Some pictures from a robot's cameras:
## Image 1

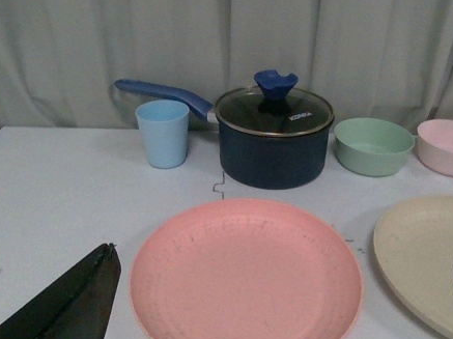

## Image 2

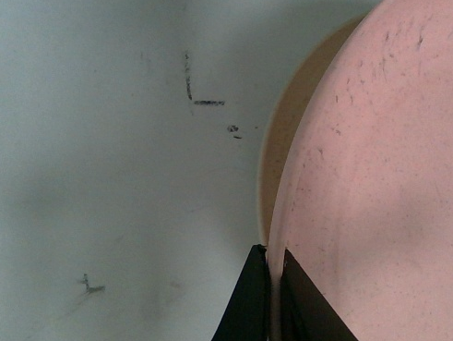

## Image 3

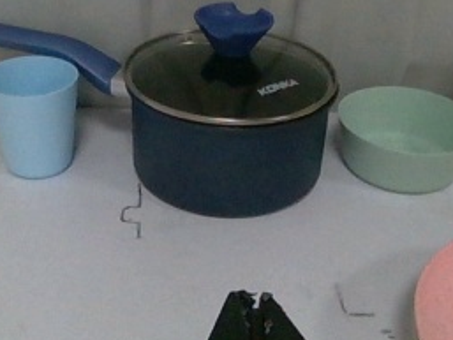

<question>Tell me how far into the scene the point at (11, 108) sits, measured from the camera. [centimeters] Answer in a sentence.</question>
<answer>Its depth is about 53 centimetres.</answer>
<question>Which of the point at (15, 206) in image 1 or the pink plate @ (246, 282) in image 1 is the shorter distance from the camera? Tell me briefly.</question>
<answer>Should be the pink plate @ (246, 282) in image 1.</answer>
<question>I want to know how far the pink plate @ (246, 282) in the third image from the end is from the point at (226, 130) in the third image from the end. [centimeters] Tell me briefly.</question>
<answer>Straight line: 21 centimetres.</answer>
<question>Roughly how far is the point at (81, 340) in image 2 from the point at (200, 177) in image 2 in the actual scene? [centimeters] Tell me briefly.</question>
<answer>~9 centimetres</answer>
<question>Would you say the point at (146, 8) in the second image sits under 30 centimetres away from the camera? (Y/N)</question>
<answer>Y.</answer>
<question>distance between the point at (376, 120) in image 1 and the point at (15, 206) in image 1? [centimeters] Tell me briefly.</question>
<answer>Somewhere around 54 centimetres.</answer>
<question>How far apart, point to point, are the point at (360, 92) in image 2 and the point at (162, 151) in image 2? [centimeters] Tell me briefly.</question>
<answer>Best guess: 10 centimetres.</answer>
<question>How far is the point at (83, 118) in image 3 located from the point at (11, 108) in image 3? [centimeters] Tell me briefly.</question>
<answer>Roughly 13 centimetres in a straight line.</answer>
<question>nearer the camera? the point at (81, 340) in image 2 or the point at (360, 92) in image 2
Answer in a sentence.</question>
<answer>The point at (360, 92) in image 2 is nearer.</answer>
